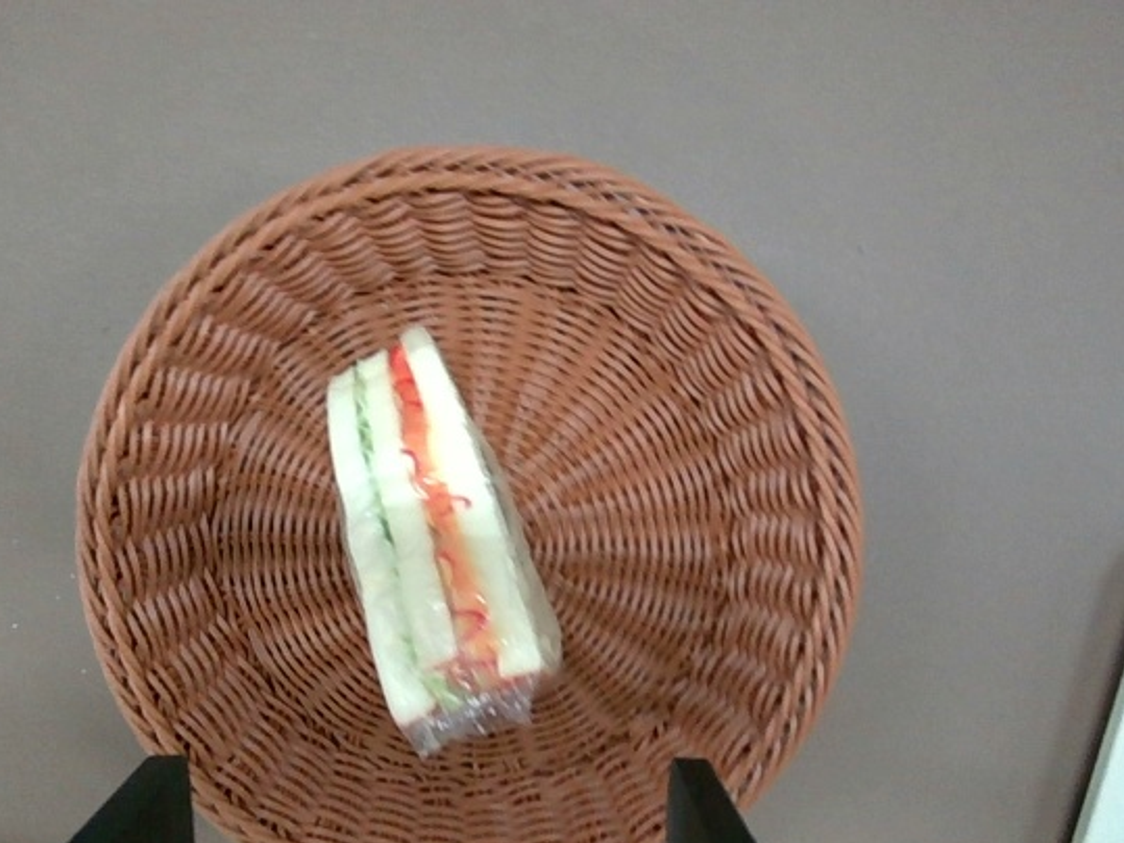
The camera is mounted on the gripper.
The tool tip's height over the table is 19 centimetres.
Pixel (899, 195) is 0 centimetres above the table.
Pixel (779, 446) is 4 centimetres above the table.
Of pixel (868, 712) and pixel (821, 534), pixel (821, 534) is higher.
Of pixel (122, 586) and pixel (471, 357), pixel (122, 586) is higher.
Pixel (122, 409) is 6 centimetres above the table.
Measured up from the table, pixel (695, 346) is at 3 centimetres.
